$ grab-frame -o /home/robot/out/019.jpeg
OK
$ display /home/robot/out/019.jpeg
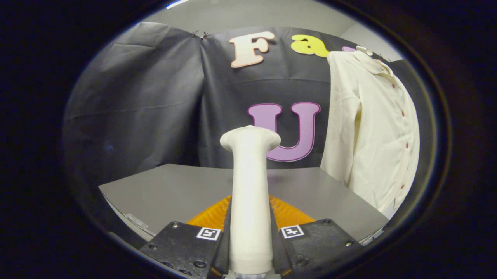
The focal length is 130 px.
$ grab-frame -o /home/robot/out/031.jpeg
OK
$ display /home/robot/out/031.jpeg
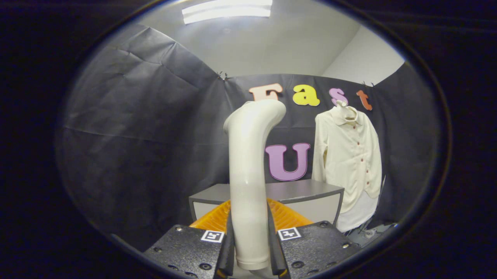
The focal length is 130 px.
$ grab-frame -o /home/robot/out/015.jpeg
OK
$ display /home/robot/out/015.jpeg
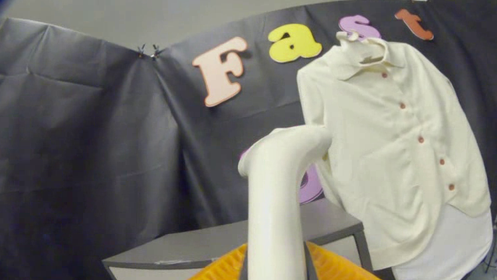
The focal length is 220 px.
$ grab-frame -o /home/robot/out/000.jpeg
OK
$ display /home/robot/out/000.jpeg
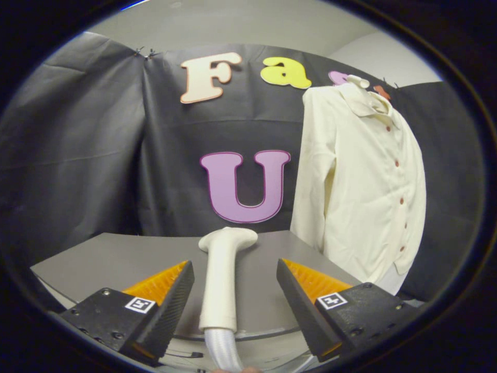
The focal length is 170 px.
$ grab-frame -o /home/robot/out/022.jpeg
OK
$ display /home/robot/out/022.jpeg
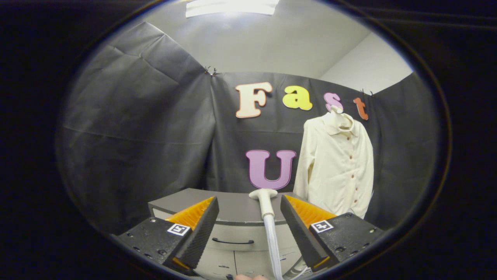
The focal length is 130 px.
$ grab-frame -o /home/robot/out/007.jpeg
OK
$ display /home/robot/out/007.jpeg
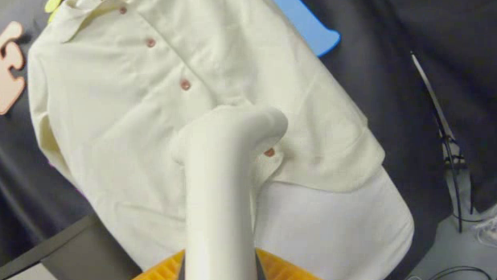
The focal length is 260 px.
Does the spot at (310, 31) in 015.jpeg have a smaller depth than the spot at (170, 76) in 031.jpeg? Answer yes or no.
no
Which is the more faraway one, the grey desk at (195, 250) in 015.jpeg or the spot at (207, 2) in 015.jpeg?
the spot at (207, 2) in 015.jpeg
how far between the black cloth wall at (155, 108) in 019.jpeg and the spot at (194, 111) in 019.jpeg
17.2 cm
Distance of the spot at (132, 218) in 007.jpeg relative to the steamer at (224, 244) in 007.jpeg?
27.1 cm
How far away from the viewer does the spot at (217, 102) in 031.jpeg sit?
83.8 cm
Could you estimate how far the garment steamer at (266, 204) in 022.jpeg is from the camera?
32.6 cm
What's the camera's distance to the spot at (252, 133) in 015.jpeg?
83.5 cm
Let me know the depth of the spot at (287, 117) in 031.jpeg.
89.5 cm
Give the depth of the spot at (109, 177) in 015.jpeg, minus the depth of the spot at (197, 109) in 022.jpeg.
-11.7 cm
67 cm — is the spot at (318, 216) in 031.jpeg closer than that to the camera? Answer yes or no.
yes
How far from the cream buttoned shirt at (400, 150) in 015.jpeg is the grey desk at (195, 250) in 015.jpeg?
49.9 cm
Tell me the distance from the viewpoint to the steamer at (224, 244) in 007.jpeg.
10.3 cm
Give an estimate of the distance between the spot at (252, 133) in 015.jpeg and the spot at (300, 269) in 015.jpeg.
75.3 cm
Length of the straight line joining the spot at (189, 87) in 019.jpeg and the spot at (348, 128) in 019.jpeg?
59.4 cm
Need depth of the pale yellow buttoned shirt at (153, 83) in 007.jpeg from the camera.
35.0 cm
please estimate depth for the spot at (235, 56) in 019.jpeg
51.4 cm
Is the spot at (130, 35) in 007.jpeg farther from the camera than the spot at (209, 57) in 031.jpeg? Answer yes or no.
no
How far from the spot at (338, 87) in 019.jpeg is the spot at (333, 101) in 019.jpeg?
4.4 cm
